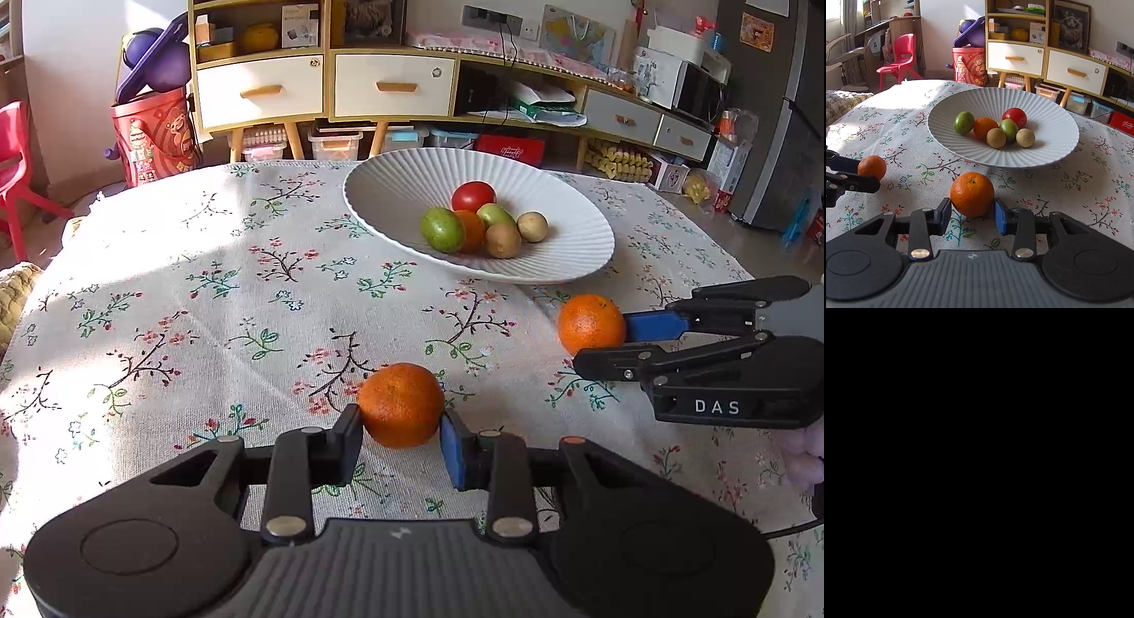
Tell me how much more distant the surface at (x=892, y=79) is than the surface at (x=934, y=239). Round it. 132 cm
Tell me how much more distant the surface at (x=832, y=73) is than the surface at (x=1090, y=123). Round it. 83 cm
Tell me how much more distant the surface at (x=833, y=88) is than the desk chair near (x=843, y=58). Round it. 18 cm
Tell me how much more distant the surface at (x=973, y=17) is than the surface at (x=904, y=175). Round it. 92 cm
Please determine how far apart the surface at (x=934, y=239) and the desk chair near (x=843, y=58) are. Round it. 180 cm
If I drew a straight line from the surface at (x=832, y=73) to the surface at (x=1090, y=123), how long would it be? Round it. 204 cm
